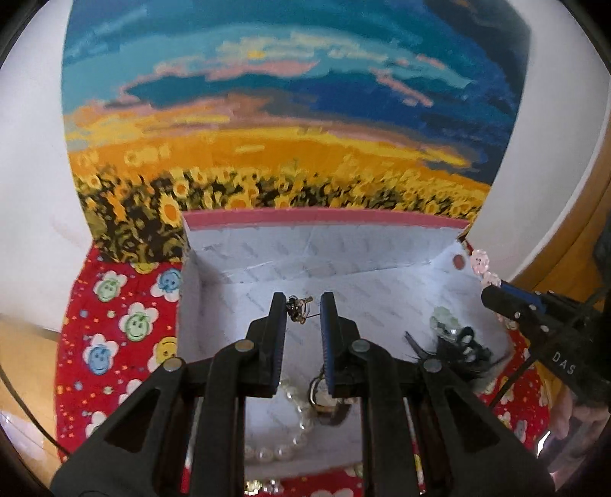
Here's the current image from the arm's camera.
Operator: Is the gap between the camera and the surface at <309, 296> smaller than 40 centimeters?
Robot: yes
Operator: What's the z-distance of the surface at <353, 426> from the camera (cm)? Use a full sentence.
Robot: The surface at <353, 426> is at a depth of 13.7 centimeters.
Operator: What distance separates the surface at <456, 354> from the camera (cm)? Use a full sentence.
Robot: The range from the camera to the surface at <456, 354> is 14.5 centimeters.
Operator: As seen in the photo, which lies farther from the camera: the surface at <129, 304> or the surface at <336, 314>? Use a full sentence.
Robot: Comparing the surface at <336, 314> and the surface at <129, 304>, the more distant object is the surface at <129, 304>.
Operator: how far away is the surface at <330, 194> from the camera in this shot
Measure in cm. Use a full sentence.
Robot: In camera coordinates, the surface at <330, 194> has a depth of 20.8 centimeters.
Operator: Camera-to-surface at <184, 253> range (cm)? Use a full sentence.
Robot: Measured from the camera, the surface at <184, 253> is 16.2 centimeters away.
